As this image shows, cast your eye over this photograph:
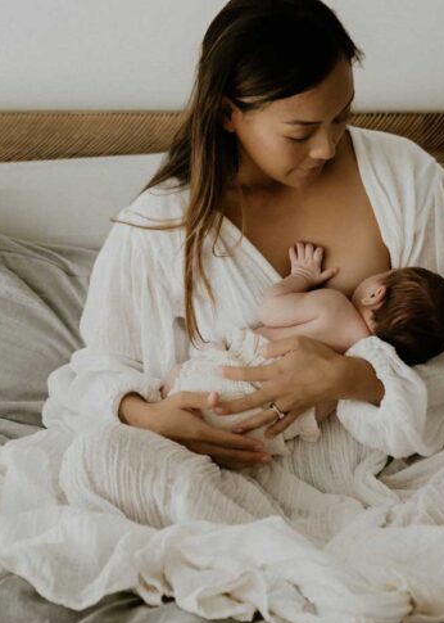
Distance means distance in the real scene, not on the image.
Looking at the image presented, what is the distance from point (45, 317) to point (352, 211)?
557 mm

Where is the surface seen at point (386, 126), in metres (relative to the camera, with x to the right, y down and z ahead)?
(0.34, -0.38, 2.20)

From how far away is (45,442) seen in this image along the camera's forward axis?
1.60 meters

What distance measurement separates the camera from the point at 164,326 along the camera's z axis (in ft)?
5.48

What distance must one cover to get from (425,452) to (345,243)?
37 cm

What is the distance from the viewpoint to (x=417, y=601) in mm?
1185

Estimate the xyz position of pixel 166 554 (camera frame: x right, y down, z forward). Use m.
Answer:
(-0.06, 0.28, 1.25)

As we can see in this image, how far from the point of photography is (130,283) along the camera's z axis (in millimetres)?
1682

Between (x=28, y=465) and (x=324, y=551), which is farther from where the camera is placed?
(x=28, y=465)

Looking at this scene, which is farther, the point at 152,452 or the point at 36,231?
the point at 36,231

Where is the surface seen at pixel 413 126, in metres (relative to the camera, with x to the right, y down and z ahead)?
(0.39, -0.38, 2.20)

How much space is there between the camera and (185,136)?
1.69m

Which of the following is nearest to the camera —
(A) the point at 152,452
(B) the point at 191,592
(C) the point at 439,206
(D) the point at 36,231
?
(B) the point at 191,592

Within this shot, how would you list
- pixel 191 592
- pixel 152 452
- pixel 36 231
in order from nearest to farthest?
pixel 191 592 < pixel 152 452 < pixel 36 231

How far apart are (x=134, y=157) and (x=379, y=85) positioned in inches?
21.9

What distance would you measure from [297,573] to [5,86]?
4.82ft

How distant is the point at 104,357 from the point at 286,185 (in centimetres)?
40

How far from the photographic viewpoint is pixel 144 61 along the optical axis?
7.49 feet

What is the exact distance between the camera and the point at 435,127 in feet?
7.19

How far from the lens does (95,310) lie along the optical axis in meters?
1.70

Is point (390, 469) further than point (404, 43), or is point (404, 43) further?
point (404, 43)

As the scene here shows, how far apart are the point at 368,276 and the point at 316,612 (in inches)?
25.4

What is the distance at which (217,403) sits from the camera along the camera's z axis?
1.52 m
